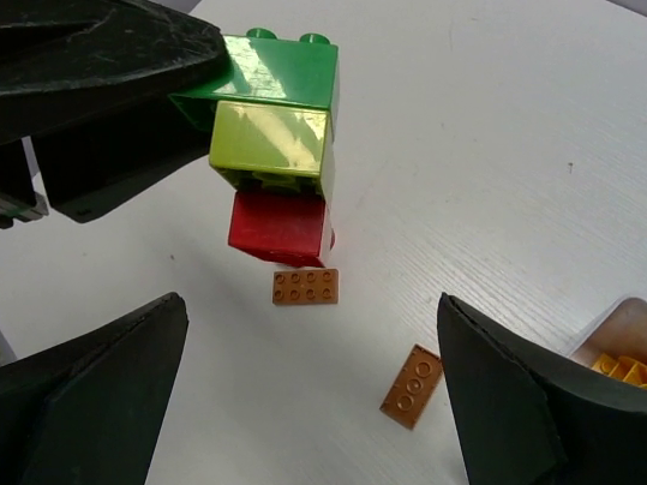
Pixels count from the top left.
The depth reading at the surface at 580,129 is 43.2 cm.
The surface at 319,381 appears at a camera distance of 42.5 cm.
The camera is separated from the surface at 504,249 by 41.7 cm.
